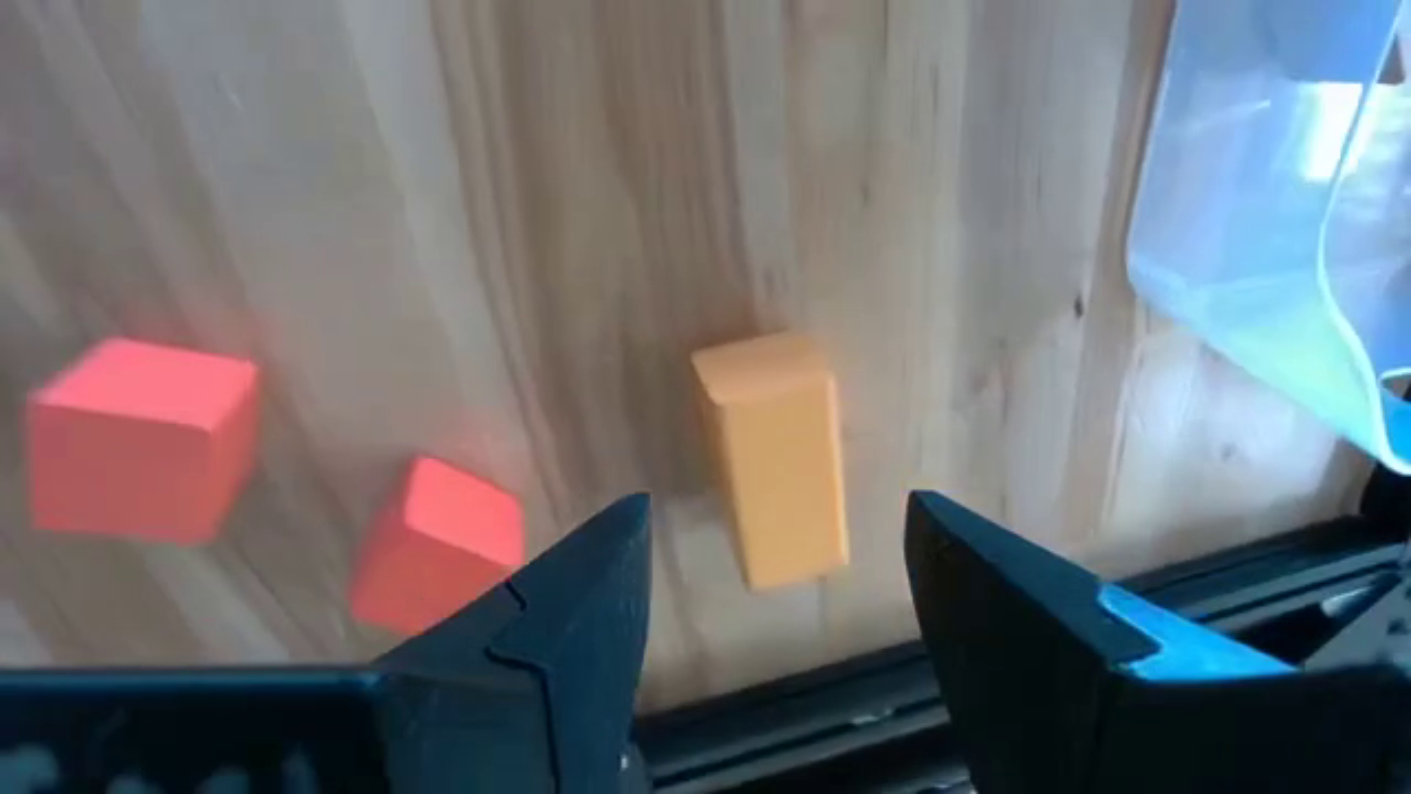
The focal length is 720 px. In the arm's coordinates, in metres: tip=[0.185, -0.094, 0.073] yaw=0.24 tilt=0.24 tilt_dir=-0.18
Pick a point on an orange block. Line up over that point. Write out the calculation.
Orange block: pixel (770, 459)
Going straight down, the gripper lands at: (686, 322)
Gap right in the picture ~ 0.015 m
Gap up in the picture ~ -0.024 m
Picture right, in the arm's axes = (cos(yaw), sin(yaw)) = (cos(0.24), sin(0.24)) = (0.971, 0.238)
Picture up, in the arm's axes = (-sin(yaw), cos(yaw)) = (-0.238, 0.971)
Move = gap right * picture right + gap up * picture up = 0.015 * (0.971, 0.238) + (-0.024) * (-0.238, 0.971) = (0.020, -0.020) m
Target = tip + move = (0.185, -0.094) + (0.020, -0.020) = (0.205, -0.114) m
Length of the move = sqrt(0.020**2 + (-0.020)**2) = 0.028 m
Lined up already (within 0.02 m)? 0.028 >= 0.02, so no
